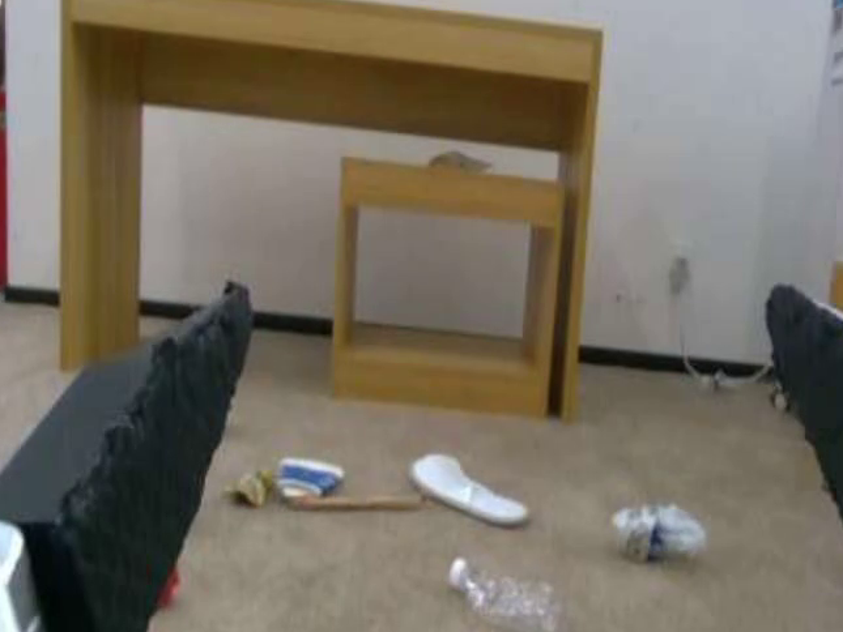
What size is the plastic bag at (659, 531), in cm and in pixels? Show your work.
Physical size ≈ 13.8 cm
Edges: (618, 536), (701, 527)
Apparent size = √((701 − 618)² + (536 − 527)²) = 83 px
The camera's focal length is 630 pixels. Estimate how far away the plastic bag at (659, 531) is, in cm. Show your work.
Depth = focal length × physical size / apparent size = 630 × 13.8 / 83 = 104.7 cm
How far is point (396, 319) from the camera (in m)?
2.283
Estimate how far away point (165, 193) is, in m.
2.226
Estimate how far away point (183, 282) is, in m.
2.246
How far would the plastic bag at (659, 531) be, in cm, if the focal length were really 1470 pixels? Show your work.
Depth = focal length × physical size / apparent size = 1470 × 13.8 / 83 = 244.4 cm
